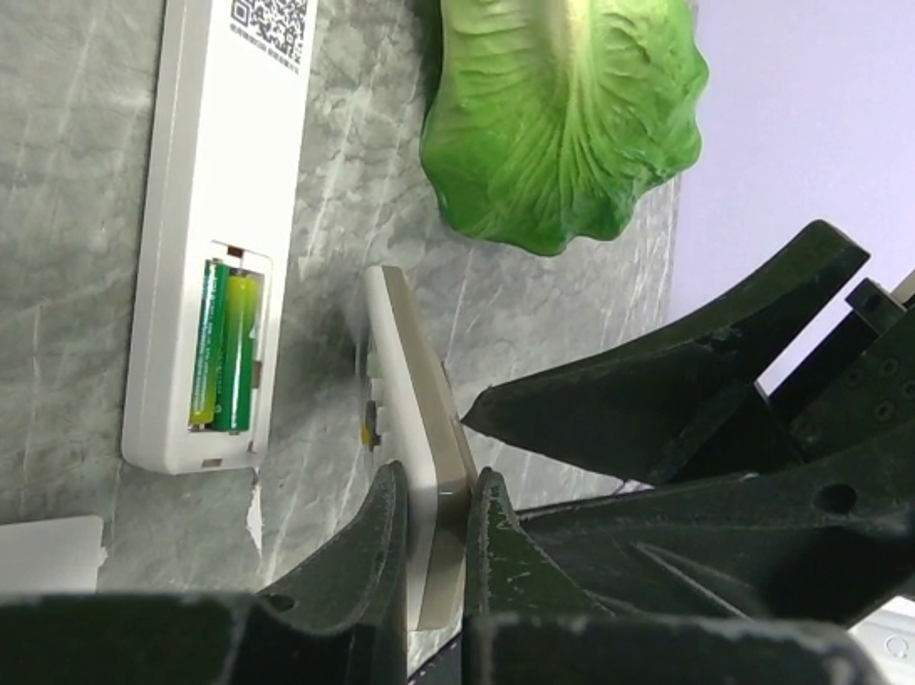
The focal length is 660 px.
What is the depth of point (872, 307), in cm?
18.5
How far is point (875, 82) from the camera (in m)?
0.64
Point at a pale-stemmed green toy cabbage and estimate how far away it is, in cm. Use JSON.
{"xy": [563, 113], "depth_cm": 24.9}
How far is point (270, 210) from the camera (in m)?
0.18
